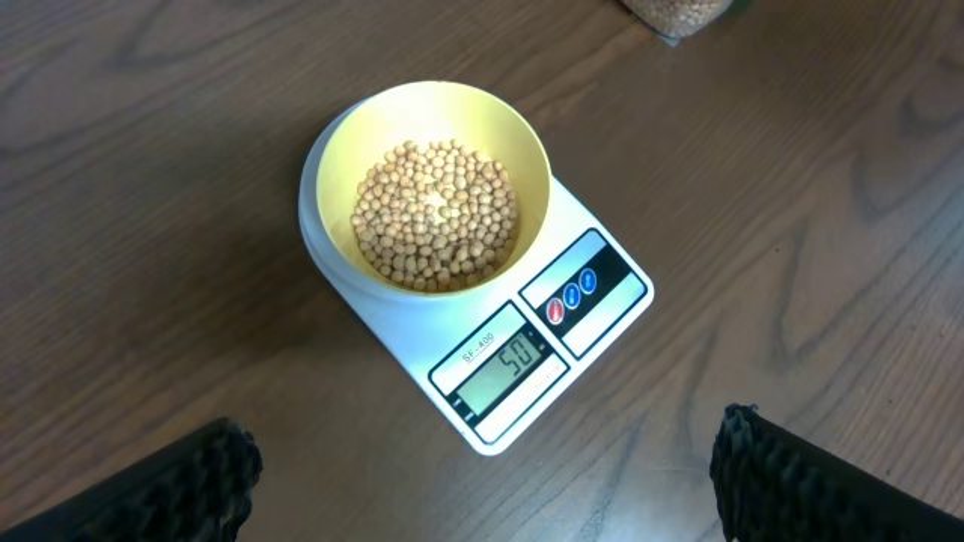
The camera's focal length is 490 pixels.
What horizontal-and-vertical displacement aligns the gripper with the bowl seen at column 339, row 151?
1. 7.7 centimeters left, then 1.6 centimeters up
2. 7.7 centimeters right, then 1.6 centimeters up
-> 1
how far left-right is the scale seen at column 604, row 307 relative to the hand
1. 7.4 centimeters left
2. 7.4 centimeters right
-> 2
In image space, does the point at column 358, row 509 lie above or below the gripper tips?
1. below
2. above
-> 1
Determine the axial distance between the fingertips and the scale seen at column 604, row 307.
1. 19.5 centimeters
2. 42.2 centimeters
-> 1
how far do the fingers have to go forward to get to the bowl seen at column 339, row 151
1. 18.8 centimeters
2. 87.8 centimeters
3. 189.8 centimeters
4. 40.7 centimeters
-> 1
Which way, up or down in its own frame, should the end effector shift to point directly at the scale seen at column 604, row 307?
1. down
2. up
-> 1
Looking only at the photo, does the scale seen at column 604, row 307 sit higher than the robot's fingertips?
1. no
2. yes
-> 2
